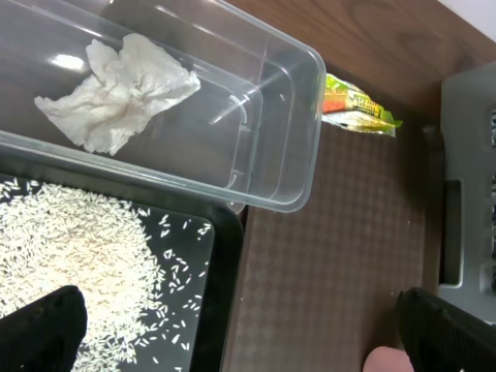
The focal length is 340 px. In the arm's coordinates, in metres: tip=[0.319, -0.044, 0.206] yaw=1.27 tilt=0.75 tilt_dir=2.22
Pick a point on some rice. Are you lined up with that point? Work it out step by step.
Rice: pixel (58, 237)
Where the gripper would land, going straight down: (119, 255)
Gap right in the image: about -0.046 m
Gap up in the image: about 0.015 m
Image right, in the arm's axes = (cos(yaw), sin(yaw)) = (cos(1.27), sin(1.27)) = (0.296, 0.955)
Image up, in the arm's axes = (-sin(yaw), cos(yaw)) = (-0.955, 0.296)
Move = gap right * image right + gap up * image up = -0.046 * (0.296, 0.955) + 0.015 * (-0.955, 0.296) = (-0.028, -0.039) m
New position = tip + move = (0.319, -0.044) + (-0.028, -0.039) = (0.291, -0.083) m
Distance to move = sqrt((-0.028)^2 + (-0.039)^2) = 0.048 m
Lined up (within 0.02 m)? 0.048 >= 0.02, so no
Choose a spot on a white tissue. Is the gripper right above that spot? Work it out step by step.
White tissue: pixel (138, 83)
Where the gripper would land, going straight down: (119, 255)
Gap right in the image: about 0.002 m
Gap up in the image: about 0.139 m
Image right, in the arm's axes = (cos(yaw), sin(yaw)) = (cos(1.27), sin(1.27)) = (0.296, 0.955)
Image up, in the arm's axes = (-sin(yaw), cos(yaw)) = (-0.955, 0.296)
Move = gap right * image right + gap up * image up = 0.002 * (0.296, 0.955) + 0.139 * (-0.955, 0.296) = (-0.132, 0.043) m
New position = tip + move = (0.319, -0.044) + (-0.132, 0.043) = (0.187, -0.001) m
Distance to move = sqrt((-0.132)^2 + 0.043^2) = 0.139 m
Lined up (within 0.02 m)? 0.139 >= 0.02, so no
